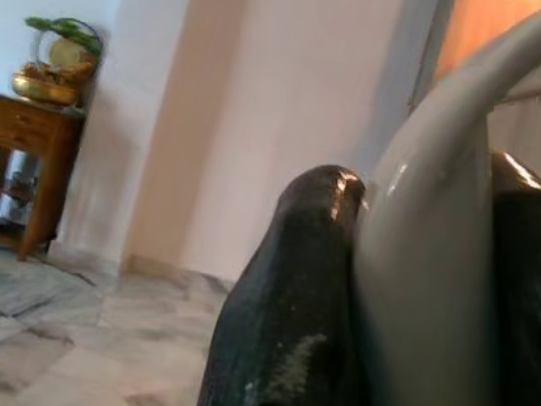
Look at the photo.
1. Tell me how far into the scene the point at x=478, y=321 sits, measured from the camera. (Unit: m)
approx. 0.06 m
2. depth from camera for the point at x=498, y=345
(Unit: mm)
approx. 64 mm
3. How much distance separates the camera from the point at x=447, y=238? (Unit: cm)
approx. 6 cm
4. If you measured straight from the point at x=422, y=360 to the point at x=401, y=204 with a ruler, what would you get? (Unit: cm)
approx. 2 cm
